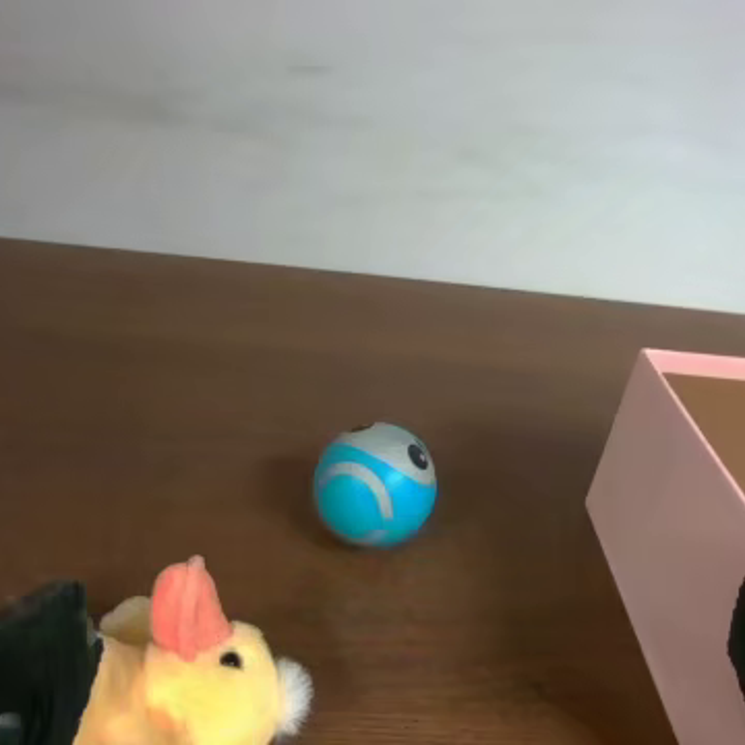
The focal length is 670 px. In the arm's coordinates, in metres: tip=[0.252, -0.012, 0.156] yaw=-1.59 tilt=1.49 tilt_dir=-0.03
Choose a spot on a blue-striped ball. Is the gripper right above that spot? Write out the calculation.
Blue-striped ball: pixel (373, 483)
Where the gripper would land: below the picture
Gap right in the picture: about -0.004 m
Gap up in the picture: about 0.167 m
Picture right, in the arm's axes = (cos(yaw), sin(yaw)) = (cos(-1.59), sin(-1.59)) = (-0.019, -1.000)
Picture up, in the arm's axes = (-sin(yaw), cos(yaw)) = (1.000, -0.019)
Move = gap right * picture right + gap up * picture up = -0.004 * (-0.019, -1.000) + 0.167 * (1.000, -0.019) = (0.167, 0.001) m
Target = tip + move = (0.252, -0.012) + (0.167, 0.001) = (0.419, -0.011) m
Length of the move = sqrt(0.167^2 + 0.001^2) = 0.167 m
Lined up (within 0.02 m)? 0.167 >= 0.02, so no
